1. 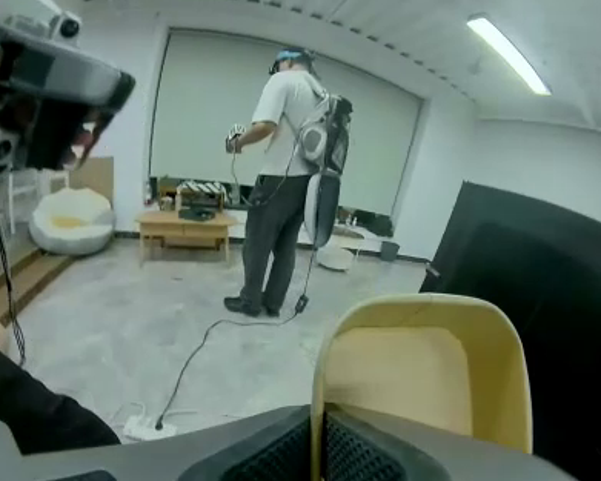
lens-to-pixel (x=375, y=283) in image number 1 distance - 9 feet
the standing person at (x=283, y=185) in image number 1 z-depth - 5 feet
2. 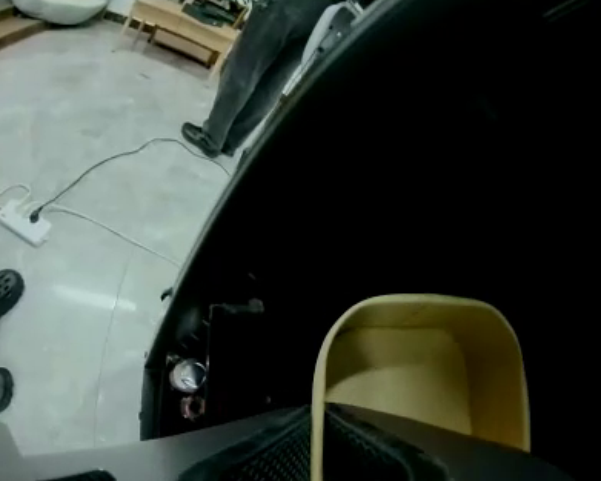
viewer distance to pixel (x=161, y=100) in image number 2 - 5 feet
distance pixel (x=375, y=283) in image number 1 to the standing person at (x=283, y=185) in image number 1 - 6 feet
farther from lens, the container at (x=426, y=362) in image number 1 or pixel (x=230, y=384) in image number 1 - Pixel (x=230, y=384) in image number 1
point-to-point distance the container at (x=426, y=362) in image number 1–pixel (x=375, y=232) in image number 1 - 13 feet
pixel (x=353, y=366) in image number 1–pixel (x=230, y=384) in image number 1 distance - 4 feet
